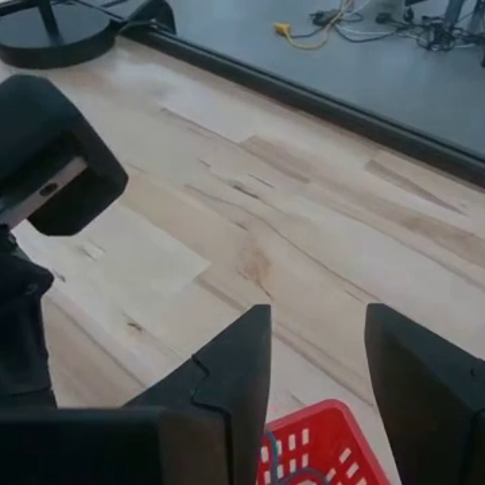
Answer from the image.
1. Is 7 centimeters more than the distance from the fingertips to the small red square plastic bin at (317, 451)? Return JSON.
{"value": false}
